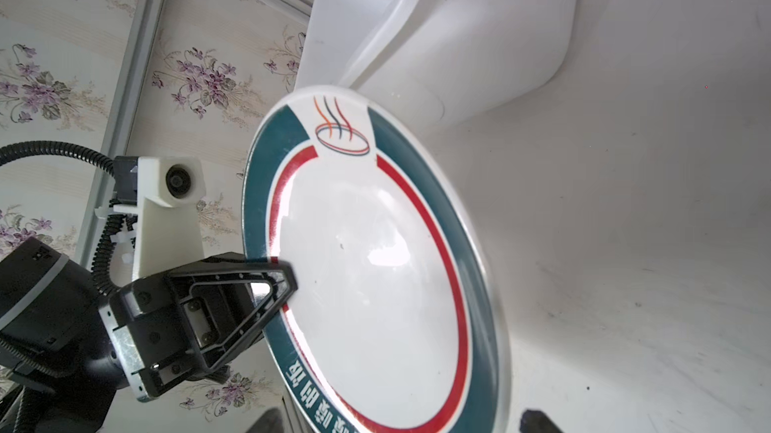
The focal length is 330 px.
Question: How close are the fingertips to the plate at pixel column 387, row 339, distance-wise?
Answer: approximately 72 millimeters

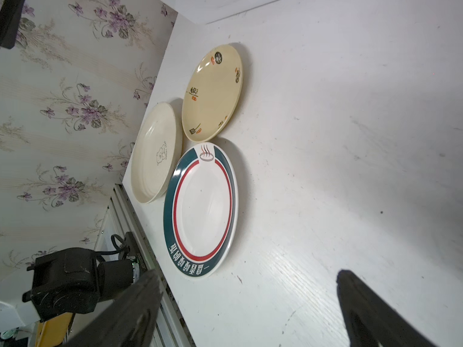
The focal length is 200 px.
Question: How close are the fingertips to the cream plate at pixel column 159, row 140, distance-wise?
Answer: approximately 412 millimeters

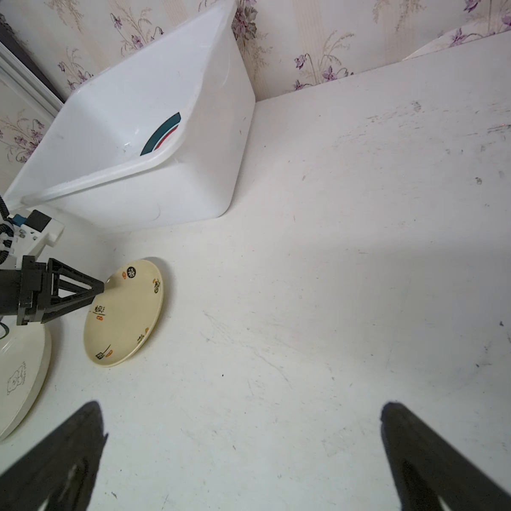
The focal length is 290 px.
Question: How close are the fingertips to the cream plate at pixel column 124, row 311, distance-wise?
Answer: approximately 381 millimeters

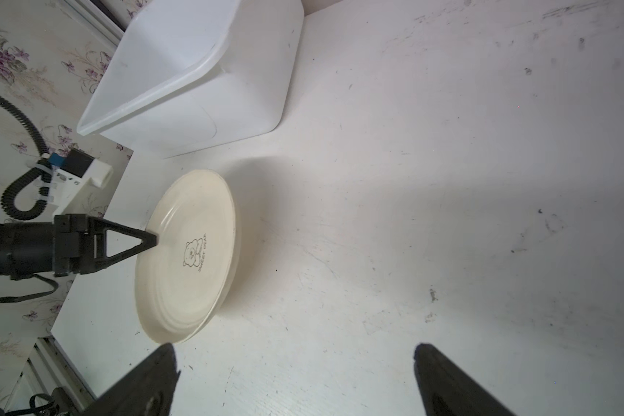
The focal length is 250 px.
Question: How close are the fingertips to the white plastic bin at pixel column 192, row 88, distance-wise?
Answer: approximately 335 millimeters

